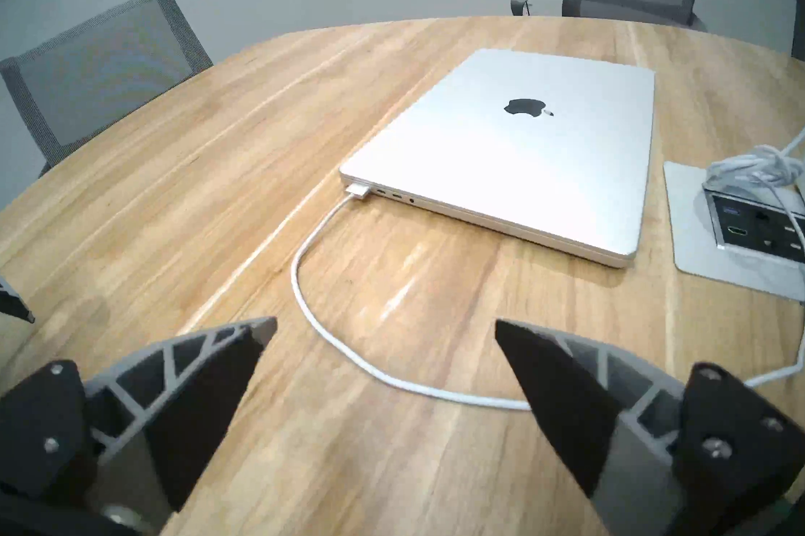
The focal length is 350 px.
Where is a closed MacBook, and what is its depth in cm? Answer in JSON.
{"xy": [526, 155], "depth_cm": 26.7}
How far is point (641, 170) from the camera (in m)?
0.234
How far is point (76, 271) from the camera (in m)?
0.280
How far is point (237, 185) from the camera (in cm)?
33.2
